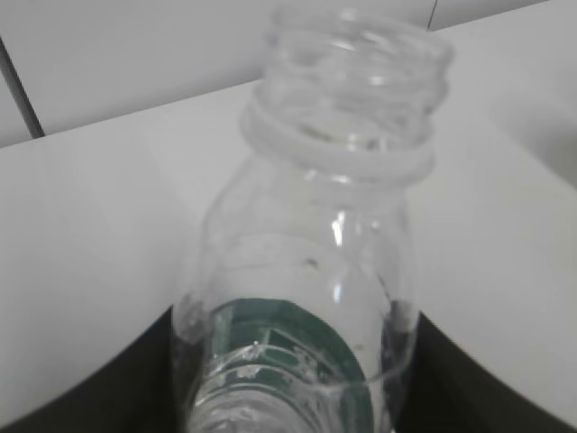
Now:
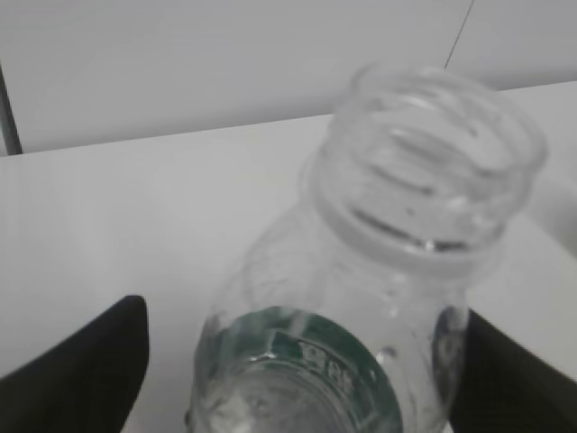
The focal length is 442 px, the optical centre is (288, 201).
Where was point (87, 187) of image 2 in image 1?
[105, 163]
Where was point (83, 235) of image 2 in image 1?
[109, 208]
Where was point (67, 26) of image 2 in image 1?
[64, 17]
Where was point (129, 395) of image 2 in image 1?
on the gripper
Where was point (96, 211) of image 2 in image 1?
[116, 185]
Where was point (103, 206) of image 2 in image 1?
[122, 179]
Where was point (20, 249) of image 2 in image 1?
[59, 225]
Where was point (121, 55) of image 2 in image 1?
[117, 35]
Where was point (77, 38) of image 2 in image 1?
[76, 26]
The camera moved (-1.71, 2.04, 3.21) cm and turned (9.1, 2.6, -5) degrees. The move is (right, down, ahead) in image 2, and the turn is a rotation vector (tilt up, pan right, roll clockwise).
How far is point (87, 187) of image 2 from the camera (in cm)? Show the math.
Same point in image 1: (105, 163)
Lens distortion: small
Corrected for the turn = (105, 163) rotated by (-9.1, -2.6, 5) degrees = (83, 216)
Disparity in y = 216 - 187 = 29 px
Pixels from centre = 216 - 201 = 15 px
Depth = (focal length * move down - pixels from centre * move ahead) / disparity = (442 * 2.04 - 15 * 3.21) / 29 = (901.68 - 48.15) / 29 = 853.53 / 29 = 29.4 cm
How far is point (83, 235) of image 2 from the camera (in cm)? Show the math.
Same point in image 1: (109, 208)
Lens distortion: small
Corrected for the turn = (109, 208) rotated by (-9.1, -2.6, 5) degrees = (80, 263)
Disparity in y = 263 - 235 = 28 px
Pixels from centre = 263 - 201 = 62 px
Depth = (focal length * move down - pixels from centre * move ahead) / disparity = (442 * 2.04 - 62 * 3.21) / 28 = (901.68 - 199.02) / 28 = 702.66 / 28 = 25.1 cm
